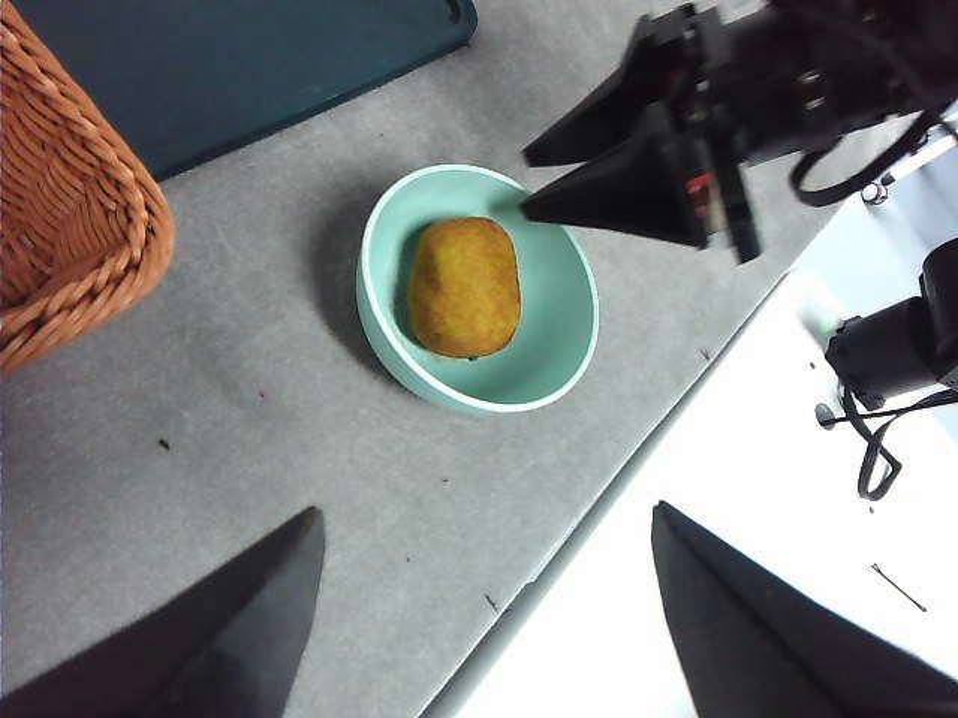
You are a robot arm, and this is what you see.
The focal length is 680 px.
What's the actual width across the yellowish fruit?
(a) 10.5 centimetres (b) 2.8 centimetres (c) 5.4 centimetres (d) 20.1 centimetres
(c)
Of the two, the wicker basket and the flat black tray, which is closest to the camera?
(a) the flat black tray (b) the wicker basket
(b)
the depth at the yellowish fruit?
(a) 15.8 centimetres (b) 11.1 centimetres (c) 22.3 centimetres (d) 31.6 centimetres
(d)
